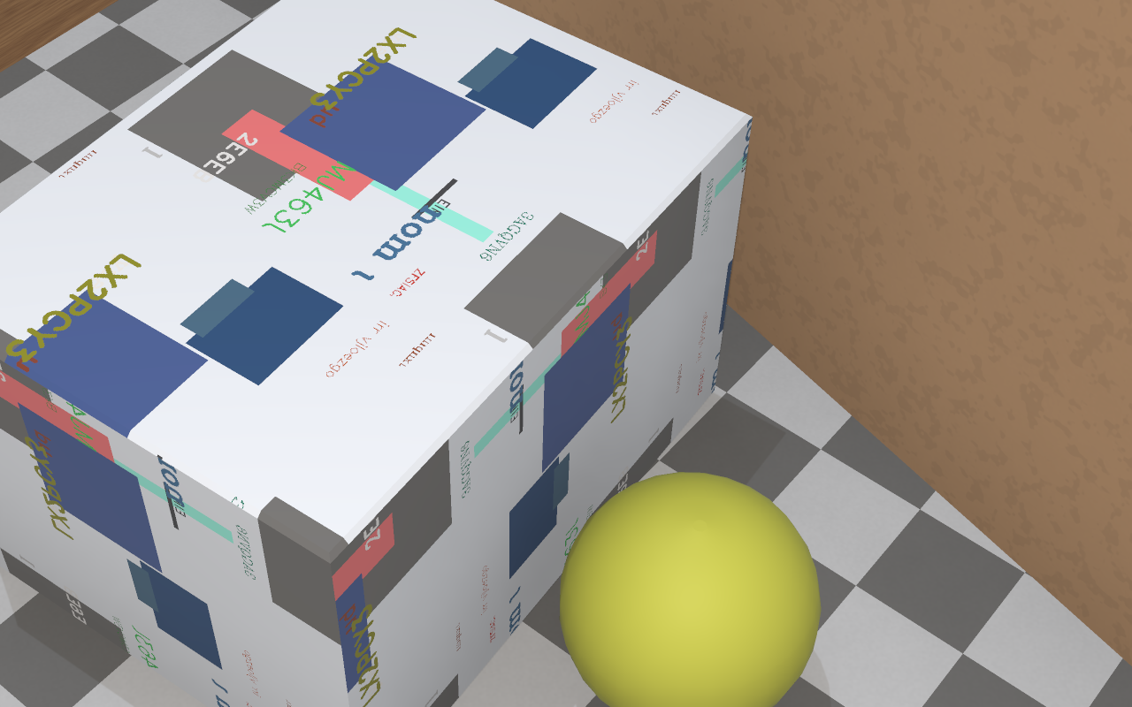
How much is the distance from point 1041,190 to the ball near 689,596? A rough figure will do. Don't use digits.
eight centimetres
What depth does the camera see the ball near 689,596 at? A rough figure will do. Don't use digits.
twenty-five centimetres
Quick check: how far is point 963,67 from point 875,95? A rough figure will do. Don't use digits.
two centimetres
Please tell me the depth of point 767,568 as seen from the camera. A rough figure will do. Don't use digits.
twenty-five centimetres
